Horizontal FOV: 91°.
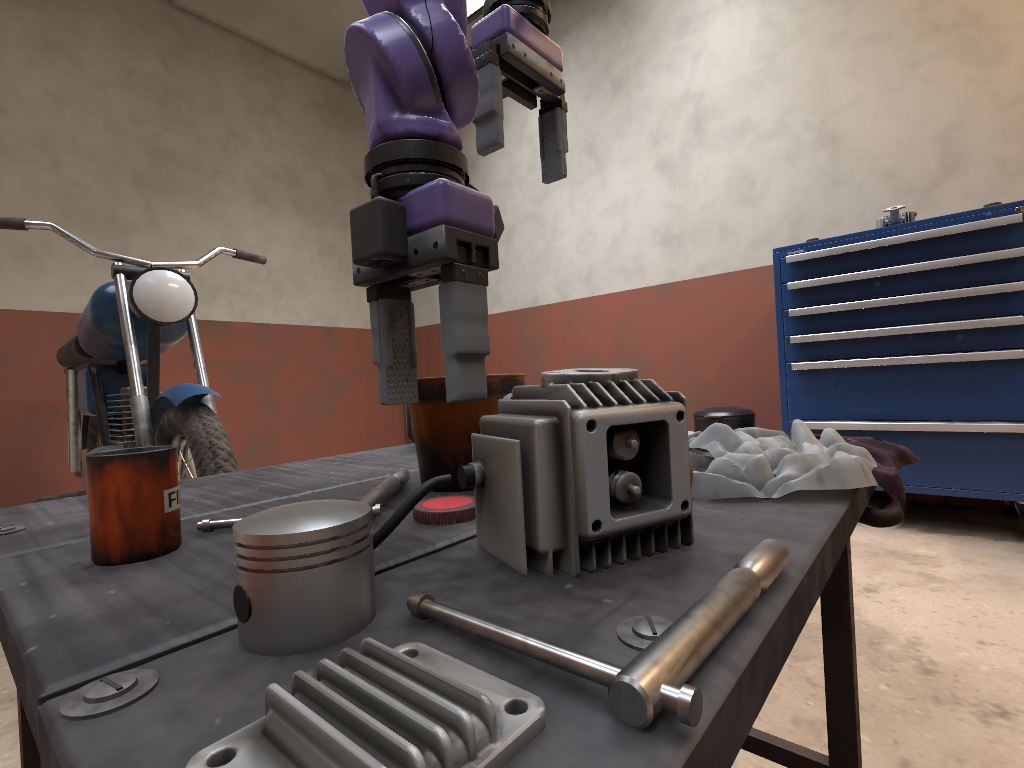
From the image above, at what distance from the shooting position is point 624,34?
2.655 metres

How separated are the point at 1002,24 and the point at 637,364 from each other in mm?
1794

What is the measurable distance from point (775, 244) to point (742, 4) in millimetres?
1105

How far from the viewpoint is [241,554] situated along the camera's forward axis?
0.174 meters

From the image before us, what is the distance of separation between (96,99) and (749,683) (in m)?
3.639

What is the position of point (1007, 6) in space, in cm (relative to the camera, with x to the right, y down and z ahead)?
(170.2, -129.7, 173.4)

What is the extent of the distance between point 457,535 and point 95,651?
0.165 metres

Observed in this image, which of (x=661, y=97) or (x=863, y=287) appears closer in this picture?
(x=863, y=287)

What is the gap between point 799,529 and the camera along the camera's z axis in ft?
0.899

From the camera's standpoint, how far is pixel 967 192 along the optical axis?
181.7 cm

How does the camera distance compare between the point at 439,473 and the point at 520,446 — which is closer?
the point at 520,446

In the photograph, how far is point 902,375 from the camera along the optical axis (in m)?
1.589

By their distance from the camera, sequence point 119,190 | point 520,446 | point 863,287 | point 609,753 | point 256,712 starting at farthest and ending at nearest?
point 119,190 → point 863,287 → point 520,446 → point 256,712 → point 609,753

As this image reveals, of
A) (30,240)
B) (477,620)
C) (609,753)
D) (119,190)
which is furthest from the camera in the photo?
(119,190)

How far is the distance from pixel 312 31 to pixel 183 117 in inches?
37.99

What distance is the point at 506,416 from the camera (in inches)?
10.04

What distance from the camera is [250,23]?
3061mm

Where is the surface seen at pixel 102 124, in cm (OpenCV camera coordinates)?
(-211.7, -134.1, 260.9)

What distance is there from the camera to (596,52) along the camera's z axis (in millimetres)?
2765

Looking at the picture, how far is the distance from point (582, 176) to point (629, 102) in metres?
0.426

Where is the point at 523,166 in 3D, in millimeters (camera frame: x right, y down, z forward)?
(71, -1345, 3122)

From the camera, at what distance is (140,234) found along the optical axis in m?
2.715
